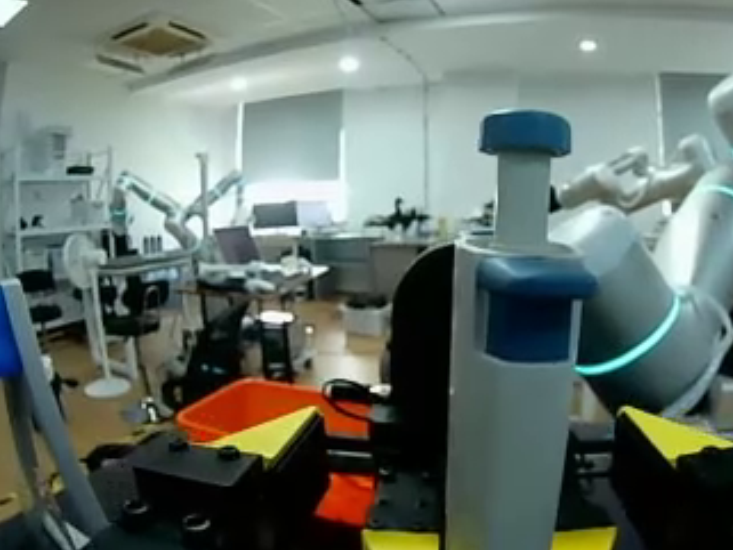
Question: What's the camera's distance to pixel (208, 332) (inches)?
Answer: 41.3 inches

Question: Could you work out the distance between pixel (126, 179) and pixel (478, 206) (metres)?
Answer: 3.681 metres

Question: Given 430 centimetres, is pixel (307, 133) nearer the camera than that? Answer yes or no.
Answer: No

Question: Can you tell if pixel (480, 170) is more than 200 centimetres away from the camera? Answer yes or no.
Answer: Yes

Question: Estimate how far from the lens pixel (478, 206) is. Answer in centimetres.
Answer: 513.0 centimetres

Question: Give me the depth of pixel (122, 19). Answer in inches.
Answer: 123.9 inches

